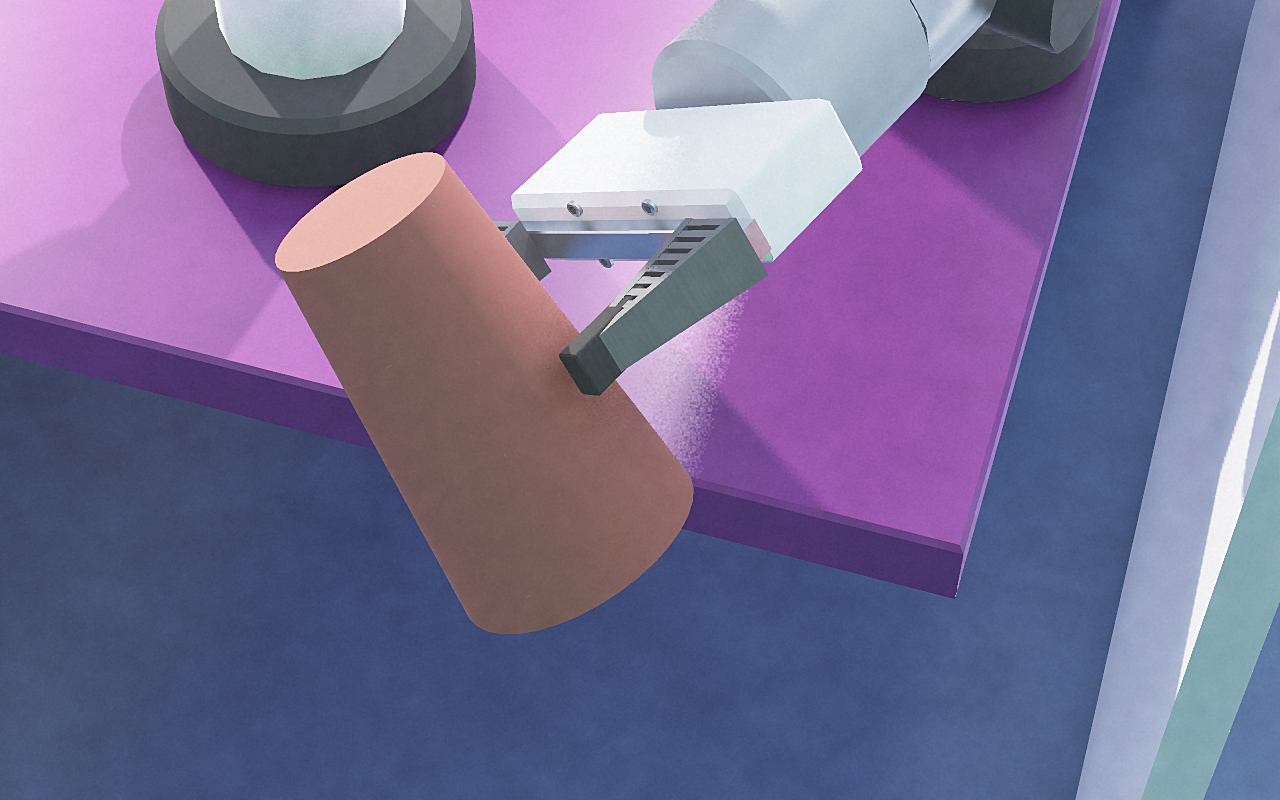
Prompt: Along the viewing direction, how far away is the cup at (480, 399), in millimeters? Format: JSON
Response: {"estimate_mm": 588}

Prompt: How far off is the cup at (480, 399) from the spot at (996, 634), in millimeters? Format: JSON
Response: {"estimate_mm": 1054}

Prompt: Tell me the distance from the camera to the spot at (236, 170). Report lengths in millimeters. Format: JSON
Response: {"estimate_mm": 862}

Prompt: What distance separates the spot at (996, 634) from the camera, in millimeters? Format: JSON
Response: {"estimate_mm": 1590}

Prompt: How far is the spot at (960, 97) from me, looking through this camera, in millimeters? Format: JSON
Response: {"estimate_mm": 888}

